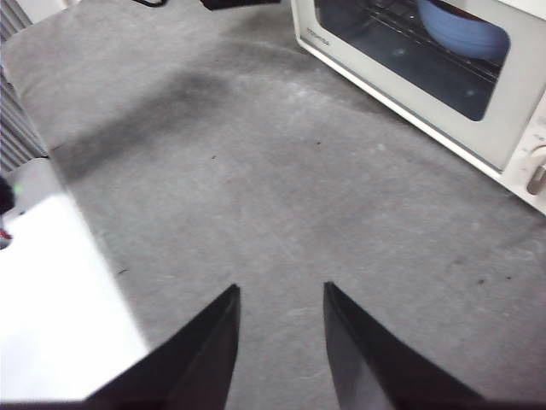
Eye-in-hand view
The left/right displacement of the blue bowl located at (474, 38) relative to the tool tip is 14.4 cm to the right.
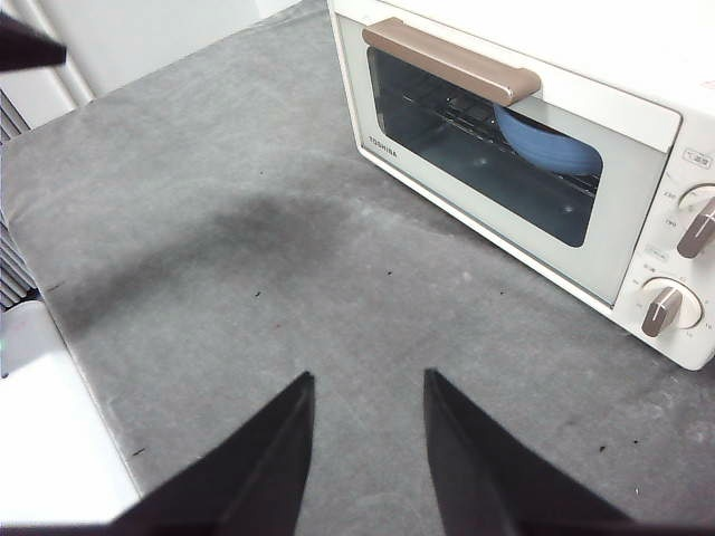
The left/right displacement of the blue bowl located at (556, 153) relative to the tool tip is 12.3 cm to the right.
